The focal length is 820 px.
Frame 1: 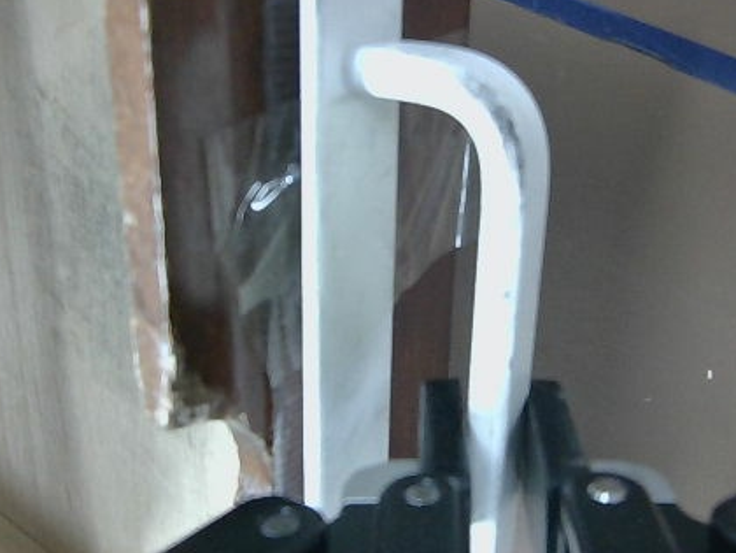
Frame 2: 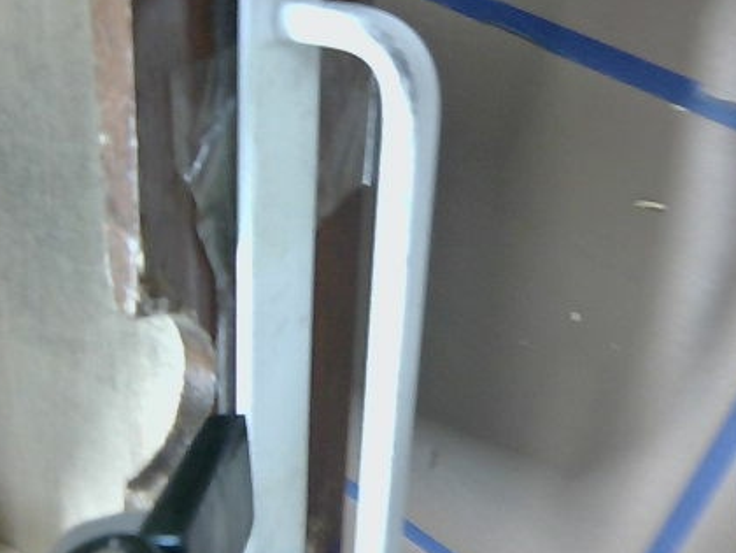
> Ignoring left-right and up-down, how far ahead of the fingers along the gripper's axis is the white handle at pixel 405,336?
10 millimeters
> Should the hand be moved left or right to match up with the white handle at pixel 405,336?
left
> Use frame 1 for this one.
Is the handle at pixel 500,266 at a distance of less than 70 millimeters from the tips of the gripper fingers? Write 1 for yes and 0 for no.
1
